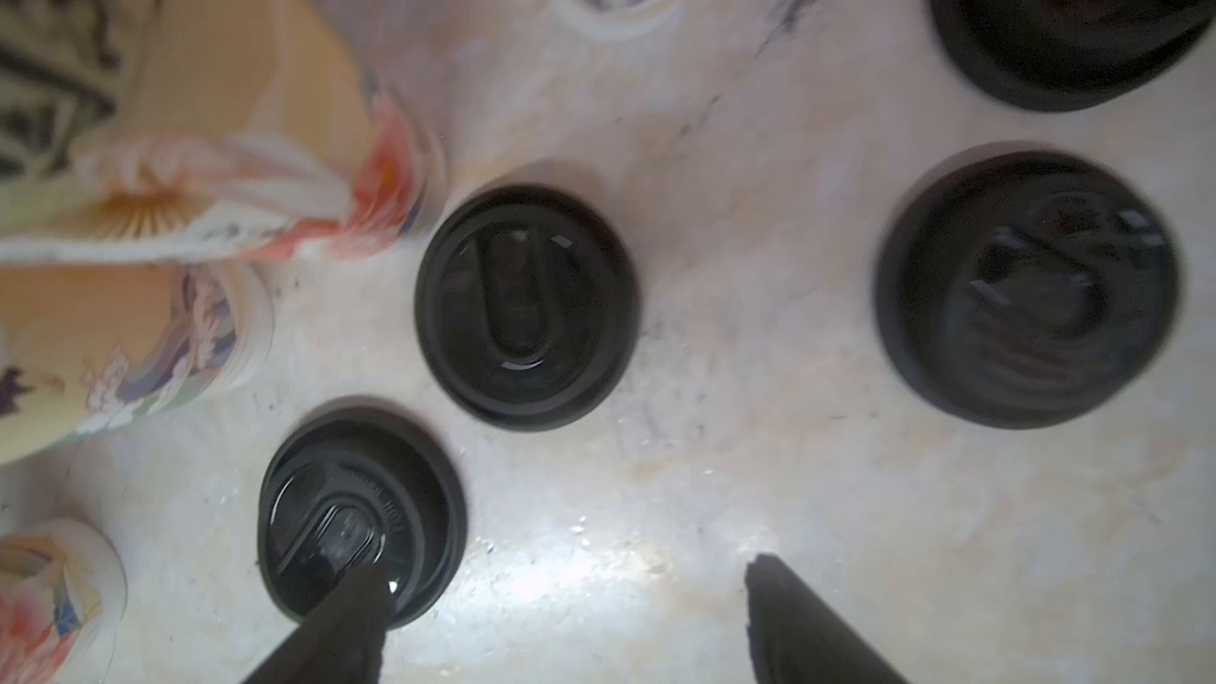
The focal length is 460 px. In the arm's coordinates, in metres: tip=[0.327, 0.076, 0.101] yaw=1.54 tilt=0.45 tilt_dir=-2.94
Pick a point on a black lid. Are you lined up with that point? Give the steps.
Black lid: pixel (363, 518)
Spot straight below the gripper: (591, 465)
Gap right in the picture ≈ -0.089 m
Gap up in the picture ≈ -0.019 m
Picture right, in the arm's axes = (cos(yaw), sin(yaw)) = (cos(1.54), sin(1.54)) = (0.031, 1.000)
Picture up, in the arm's axes = (-sin(yaw), cos(yaw)) = (-1.000, 0.031)
Move = gap right × picture right + gap up × picture up = -0.089 × (0.031, 1.000) + (-0.019) × (-1.000, 0.031) = (0.016, -0.090) m
New position = tip + move = (0.327, 0.076) + (0.016, -0.090) = (0.343, -0.014) m
Length of the move = √(0.016² + (-0.090)²) = 0.091 m
Lined up (within 0.02 m)? 0.091 ≥ 0.02, so no
